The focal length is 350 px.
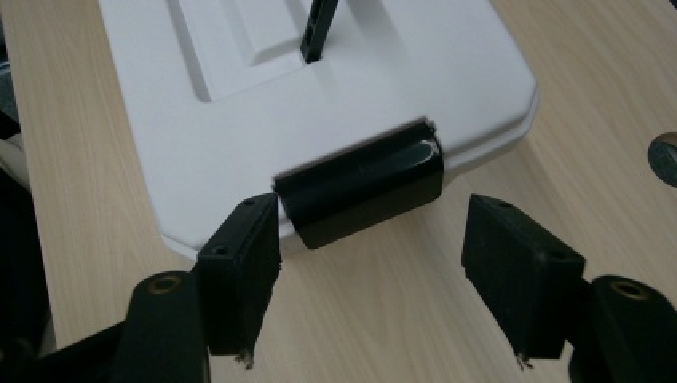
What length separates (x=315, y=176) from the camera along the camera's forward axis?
0.141 metres

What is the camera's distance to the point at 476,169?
0.288m

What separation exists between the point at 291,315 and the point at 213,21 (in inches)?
8.07

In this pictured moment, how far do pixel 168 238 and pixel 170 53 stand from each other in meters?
0.087

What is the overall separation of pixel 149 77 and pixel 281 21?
0.219ft

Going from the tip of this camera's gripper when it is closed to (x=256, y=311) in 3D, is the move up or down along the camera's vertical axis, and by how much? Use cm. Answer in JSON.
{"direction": "down", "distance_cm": 2.1}

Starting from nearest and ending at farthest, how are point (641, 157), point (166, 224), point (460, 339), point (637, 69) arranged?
1. point (166, 224)
2. point (460, 339)
3. point (641, 157)
4. point (637, 69)

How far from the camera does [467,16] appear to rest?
0.157m

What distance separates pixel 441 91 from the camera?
0.486 feet

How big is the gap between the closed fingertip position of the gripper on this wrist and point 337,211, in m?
0.031

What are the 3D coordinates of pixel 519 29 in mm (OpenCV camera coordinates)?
(169, -151, 321)

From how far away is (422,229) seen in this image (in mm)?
278

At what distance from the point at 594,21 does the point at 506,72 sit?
0.258 metres

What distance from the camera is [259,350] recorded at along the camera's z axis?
0.261m

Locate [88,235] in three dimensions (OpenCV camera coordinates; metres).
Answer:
(-0.212, 0.038, 0.292)

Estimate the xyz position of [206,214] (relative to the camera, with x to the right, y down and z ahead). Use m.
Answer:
(-0.053, 0.009, 0.140)

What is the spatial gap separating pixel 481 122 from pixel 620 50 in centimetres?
27.3

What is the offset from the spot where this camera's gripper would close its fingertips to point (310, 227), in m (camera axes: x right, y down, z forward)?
(-0.020, 0.008, 0.030)

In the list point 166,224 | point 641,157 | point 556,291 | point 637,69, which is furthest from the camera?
point 637,69

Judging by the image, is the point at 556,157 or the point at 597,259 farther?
the point at 556,157

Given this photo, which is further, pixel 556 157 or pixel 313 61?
pixel 556 157

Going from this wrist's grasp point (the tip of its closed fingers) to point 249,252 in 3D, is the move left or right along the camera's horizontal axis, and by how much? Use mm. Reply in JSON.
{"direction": "left", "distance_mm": 28}

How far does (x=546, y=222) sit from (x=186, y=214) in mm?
264

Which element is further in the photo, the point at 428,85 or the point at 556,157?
the point at 556,157

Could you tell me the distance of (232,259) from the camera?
2.71 inches

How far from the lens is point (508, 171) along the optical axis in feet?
0.940

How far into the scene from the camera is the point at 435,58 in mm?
153
